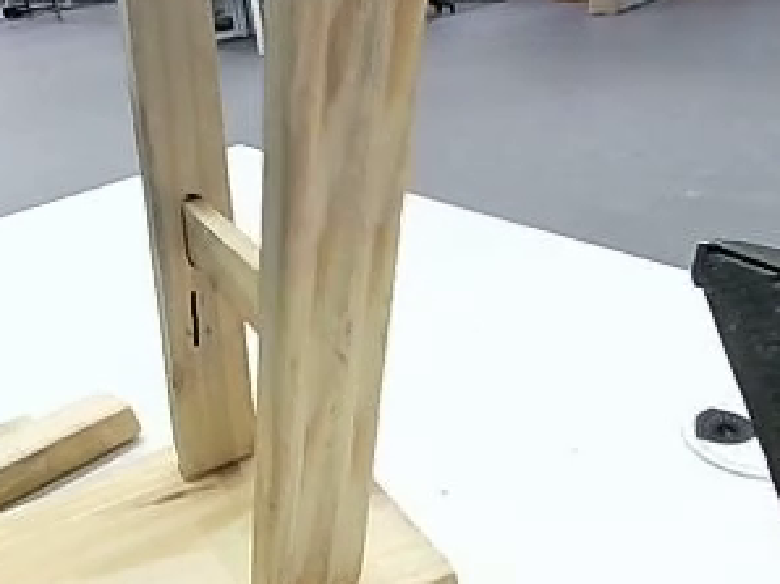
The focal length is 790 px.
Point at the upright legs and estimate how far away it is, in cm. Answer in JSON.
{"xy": [333, 278], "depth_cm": 21.6}
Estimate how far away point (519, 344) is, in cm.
46.9
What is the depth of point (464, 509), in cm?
35.0
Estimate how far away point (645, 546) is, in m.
0.318
